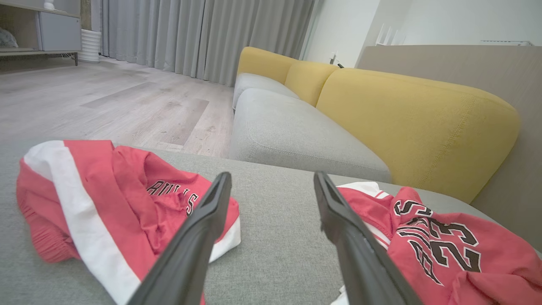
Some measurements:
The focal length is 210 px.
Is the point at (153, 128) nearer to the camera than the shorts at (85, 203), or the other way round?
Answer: the shorts at (85, 203)
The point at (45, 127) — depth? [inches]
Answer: 38.3 inches
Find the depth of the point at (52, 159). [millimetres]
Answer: 167 millimetres
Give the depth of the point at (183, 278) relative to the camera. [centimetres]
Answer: 5.7 centimetres
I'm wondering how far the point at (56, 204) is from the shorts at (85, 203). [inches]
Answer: 1.0 inches
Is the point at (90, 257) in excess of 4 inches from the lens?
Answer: yes
